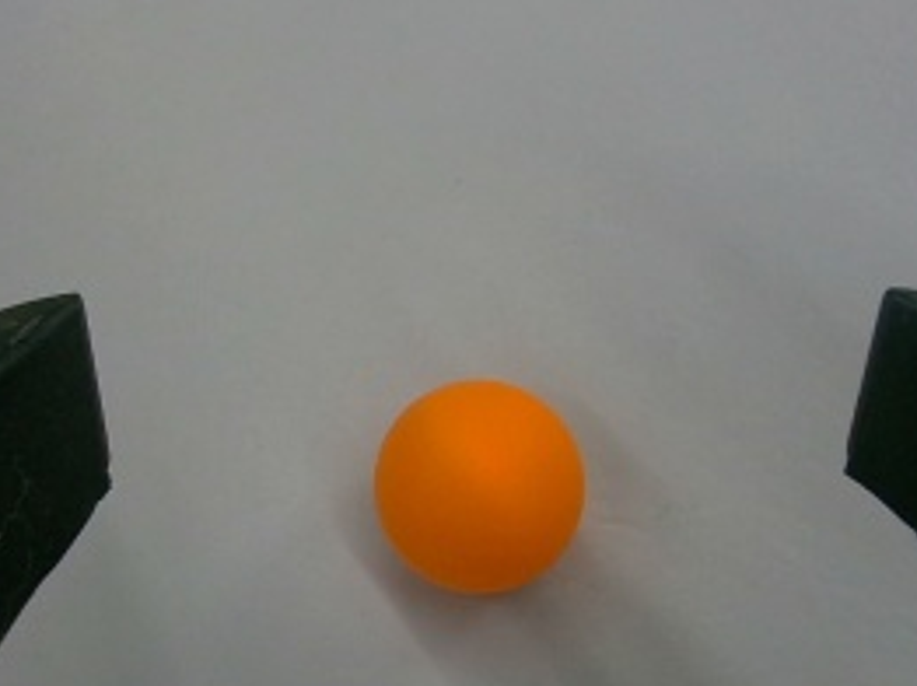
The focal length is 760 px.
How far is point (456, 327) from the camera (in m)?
0.188
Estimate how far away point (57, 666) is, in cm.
15.5
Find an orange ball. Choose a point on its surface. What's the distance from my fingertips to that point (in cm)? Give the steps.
Where the fingertips would meet: pixel (482, 376), depth ~ 11.2 cm
Orange ball: pixel (481, 484), depth ~ 13.2 cm
Ahead = object depth - fingertip depth = 13.2 - 11.2 = 2.0 cm
Right of the fingertips ~ 0.1 cm
Down from the fingertips ~ 2.0 cm
Distance = sqrt(ahead**2 + right**2 + down**2) = sqrt(2.0**2 + 0.1**2 + 2.0**2) = 2.8 cm
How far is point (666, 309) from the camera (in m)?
0.186
